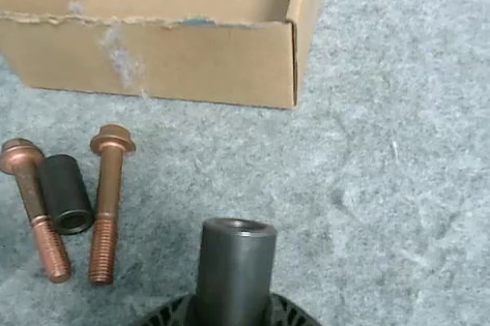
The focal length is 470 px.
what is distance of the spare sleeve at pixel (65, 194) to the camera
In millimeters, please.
204 millimetres or so.
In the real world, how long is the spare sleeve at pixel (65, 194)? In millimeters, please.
38 millimetres, roughly.
